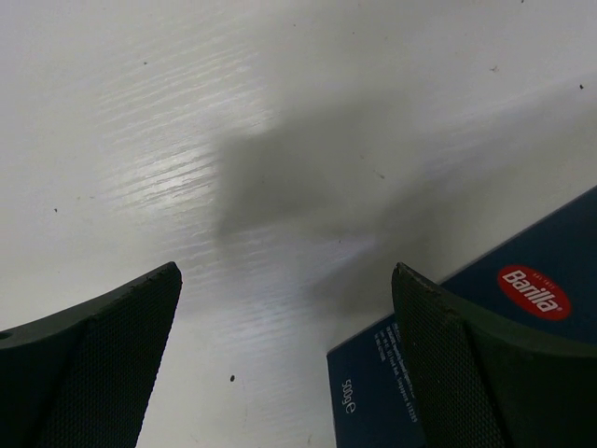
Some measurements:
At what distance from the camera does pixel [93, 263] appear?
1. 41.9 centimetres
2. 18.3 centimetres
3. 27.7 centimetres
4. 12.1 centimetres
2
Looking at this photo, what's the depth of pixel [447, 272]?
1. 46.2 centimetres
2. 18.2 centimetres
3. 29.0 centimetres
2
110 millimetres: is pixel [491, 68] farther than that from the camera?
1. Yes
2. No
1
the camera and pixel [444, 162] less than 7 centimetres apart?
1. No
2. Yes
1
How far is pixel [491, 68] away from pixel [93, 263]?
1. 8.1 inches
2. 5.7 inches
1
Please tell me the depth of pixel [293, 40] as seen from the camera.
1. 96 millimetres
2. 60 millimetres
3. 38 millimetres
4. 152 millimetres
4
